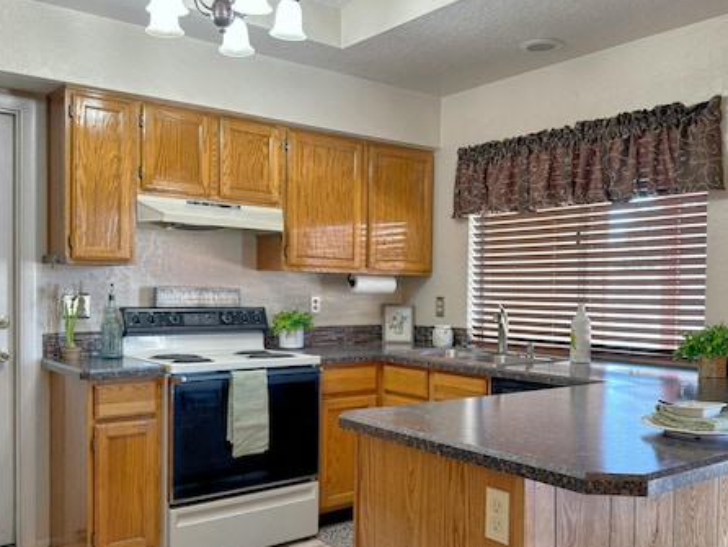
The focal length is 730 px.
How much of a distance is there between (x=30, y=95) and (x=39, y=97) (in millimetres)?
40

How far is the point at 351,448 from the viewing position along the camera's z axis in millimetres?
3762

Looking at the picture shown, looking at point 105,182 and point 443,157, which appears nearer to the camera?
point 105,182

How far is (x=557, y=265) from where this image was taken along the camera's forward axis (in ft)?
12.4

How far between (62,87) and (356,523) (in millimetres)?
2425

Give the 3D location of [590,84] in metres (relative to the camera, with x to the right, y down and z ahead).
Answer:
(1.12, -0.94, 3.57)

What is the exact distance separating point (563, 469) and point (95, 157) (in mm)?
2720

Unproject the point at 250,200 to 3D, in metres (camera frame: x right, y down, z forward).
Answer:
(-0.58, -0.37, 3.81)

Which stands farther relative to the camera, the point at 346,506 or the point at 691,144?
the point at 346,506

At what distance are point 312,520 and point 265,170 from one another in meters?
1.79

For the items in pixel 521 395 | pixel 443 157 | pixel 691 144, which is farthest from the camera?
pixel 443 157

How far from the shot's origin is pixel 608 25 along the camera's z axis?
3.18 m

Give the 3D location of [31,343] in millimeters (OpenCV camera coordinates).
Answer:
(-1531, 329, 3473)

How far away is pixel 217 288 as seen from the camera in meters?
4.01

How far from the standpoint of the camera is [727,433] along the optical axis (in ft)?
5.21

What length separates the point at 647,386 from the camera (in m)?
2.60

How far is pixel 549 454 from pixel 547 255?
8.37ft

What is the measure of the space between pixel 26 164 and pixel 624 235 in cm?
282

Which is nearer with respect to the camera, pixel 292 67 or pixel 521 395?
pixel 521 395

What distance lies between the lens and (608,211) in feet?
11.6

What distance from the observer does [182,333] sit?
3784mm

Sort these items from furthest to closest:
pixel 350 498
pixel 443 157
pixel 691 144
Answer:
pixel 443 157 > pixel 350 498 > pixel 691 144

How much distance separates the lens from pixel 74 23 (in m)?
3.28
